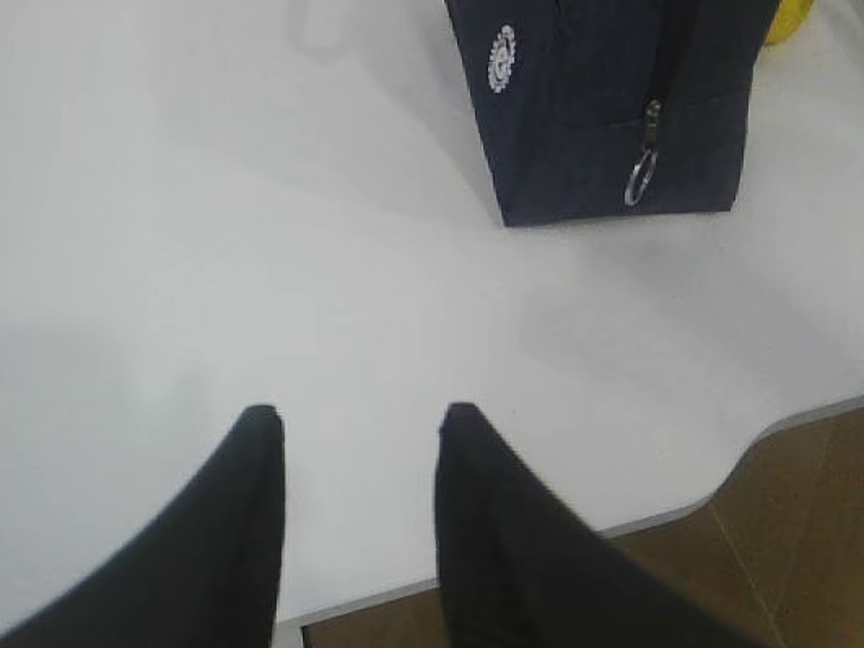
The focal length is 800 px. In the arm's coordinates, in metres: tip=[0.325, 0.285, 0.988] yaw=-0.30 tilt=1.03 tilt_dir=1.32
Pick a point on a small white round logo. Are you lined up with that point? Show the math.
Small white round logo: pixel (503, 49)
Going straight down, the gripper lands: below the picture
Offset right in the picture ~ 0.067 m
Offset up in the picture ~ 0.300 m
Picture right, in the arm's axes = (cos(yaw), sin(yaw)) = (cos(-0.30), sin(-0.30)) = (0.955, -0.296)
Picture up, in the arm's axes = (-sin(yaw), cos(yaw)) = (0.296, 0.955)
Move = offset right * picture right + offset up * picture up = 0.067 * (0.955, -0.296) + 0.300 * (0.296, 0.955) = (0.153, 0.267) m
Target = tip + move = (0.325, 0.285) + (0.153, 0.267) = (0.478, 0.552) m
Distance to move = sqrt(0.153**2 + 0.267**2) = 0.308 m
Lined up (within 0.02 m)? 0.308 >= 0.02, so no
